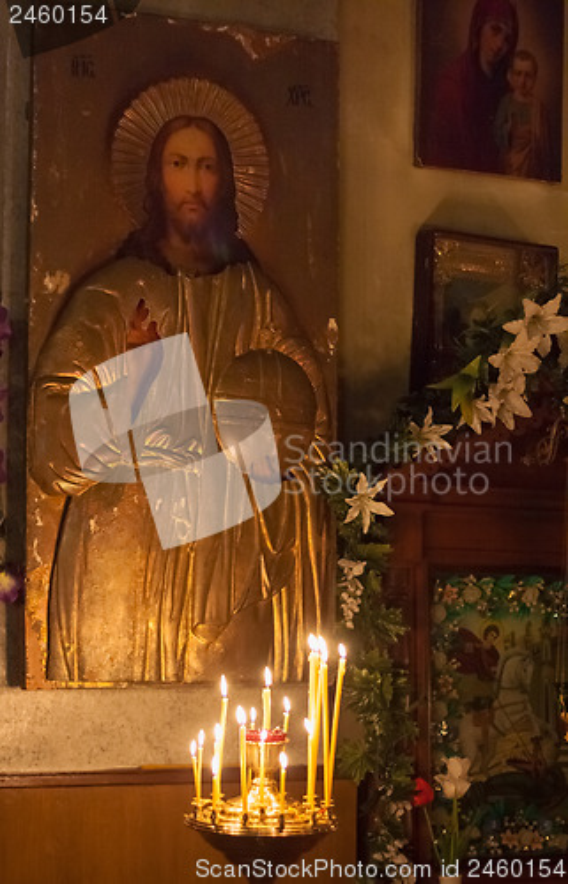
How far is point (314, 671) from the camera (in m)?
4.219
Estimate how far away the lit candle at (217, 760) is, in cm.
408.6
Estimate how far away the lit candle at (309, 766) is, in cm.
405.9
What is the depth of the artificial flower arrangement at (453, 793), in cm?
492.6
